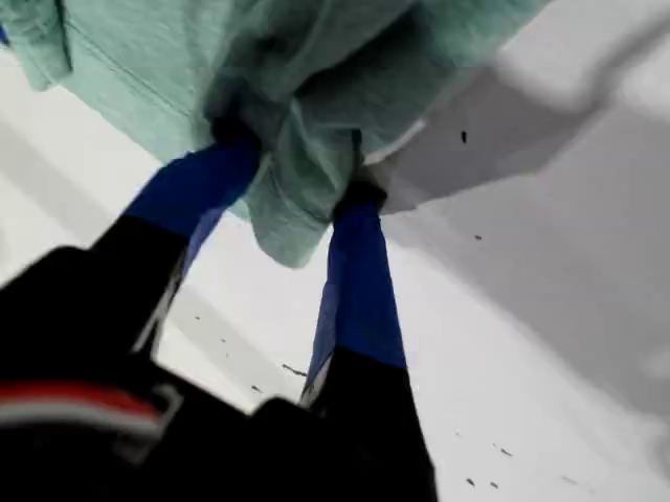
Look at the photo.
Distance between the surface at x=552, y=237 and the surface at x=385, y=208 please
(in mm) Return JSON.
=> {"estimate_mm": 50}
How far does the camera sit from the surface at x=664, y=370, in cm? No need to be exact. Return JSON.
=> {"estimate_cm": 16}
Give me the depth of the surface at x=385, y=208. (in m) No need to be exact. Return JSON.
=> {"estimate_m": 0.17}
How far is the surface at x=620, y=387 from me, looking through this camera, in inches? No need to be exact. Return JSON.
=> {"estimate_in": 7}
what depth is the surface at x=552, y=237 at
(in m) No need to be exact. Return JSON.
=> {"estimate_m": 0.15}
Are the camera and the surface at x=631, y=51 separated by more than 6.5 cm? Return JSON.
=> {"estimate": true}
